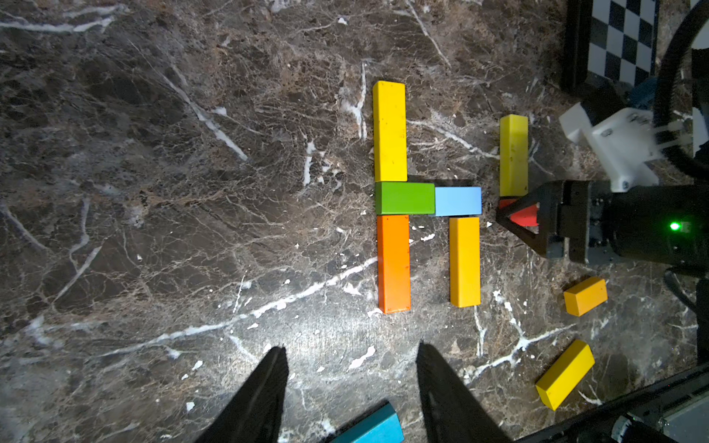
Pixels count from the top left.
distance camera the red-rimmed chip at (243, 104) I can't tell, because I don't see any red-rimmed chip.
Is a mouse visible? no
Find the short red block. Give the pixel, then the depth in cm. (523, 218), 27.2cm
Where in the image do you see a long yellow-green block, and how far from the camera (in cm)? (513, 155), 29.0cm
